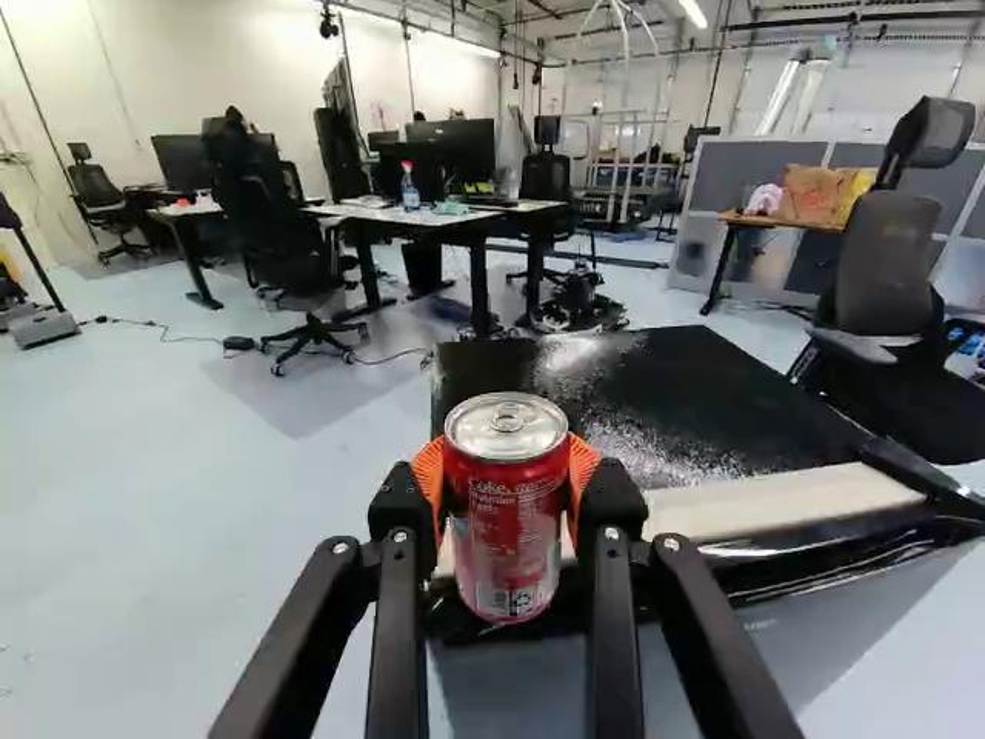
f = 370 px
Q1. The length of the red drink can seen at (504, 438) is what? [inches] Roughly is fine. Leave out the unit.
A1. 4

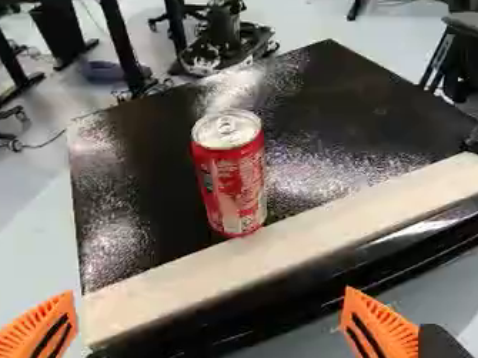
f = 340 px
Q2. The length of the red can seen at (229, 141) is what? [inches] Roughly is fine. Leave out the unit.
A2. 4

